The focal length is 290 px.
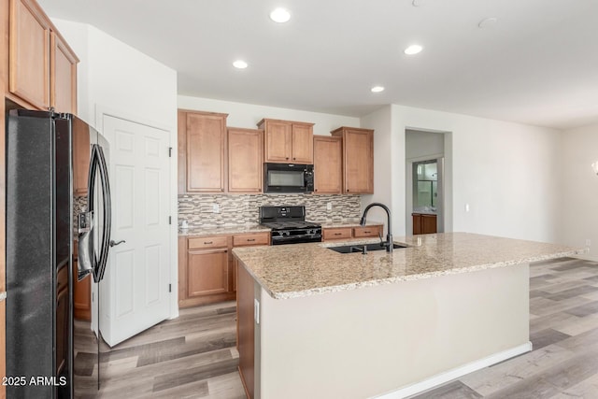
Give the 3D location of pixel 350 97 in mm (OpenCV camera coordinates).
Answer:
(724, -1422, 3994)

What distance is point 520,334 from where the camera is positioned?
7.70 ft

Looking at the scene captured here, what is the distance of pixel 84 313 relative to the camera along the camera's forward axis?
1596 mm

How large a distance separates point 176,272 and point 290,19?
8.81ft

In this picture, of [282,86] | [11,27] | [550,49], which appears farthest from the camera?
[282,86]

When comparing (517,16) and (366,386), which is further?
(517,16)

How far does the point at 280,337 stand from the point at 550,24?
3058mm

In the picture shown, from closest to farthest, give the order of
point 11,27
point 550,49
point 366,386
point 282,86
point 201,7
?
1. point 11,27
2. point 366,386
3. point 201,7
4. point 550,49
5. point 282,86

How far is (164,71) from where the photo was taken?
2994 millimetres

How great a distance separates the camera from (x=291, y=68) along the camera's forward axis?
3076 mm

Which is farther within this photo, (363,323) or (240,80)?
(240,80)

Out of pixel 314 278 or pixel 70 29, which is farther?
pixel 70 29

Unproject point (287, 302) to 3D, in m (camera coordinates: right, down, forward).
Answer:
(-0.06, 0.55, 1.54)

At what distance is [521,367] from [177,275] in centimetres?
325

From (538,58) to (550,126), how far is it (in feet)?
12.7

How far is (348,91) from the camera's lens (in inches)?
147

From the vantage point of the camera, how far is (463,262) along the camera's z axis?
5.59 ft

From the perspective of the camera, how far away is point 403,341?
184cm

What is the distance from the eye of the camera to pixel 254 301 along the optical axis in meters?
1.65

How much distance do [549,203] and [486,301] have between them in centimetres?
526

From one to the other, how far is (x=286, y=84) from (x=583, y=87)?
12.1 feet

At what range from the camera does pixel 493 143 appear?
5168 mm

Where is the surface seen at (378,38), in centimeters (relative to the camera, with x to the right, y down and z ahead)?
(69, -139, 248)
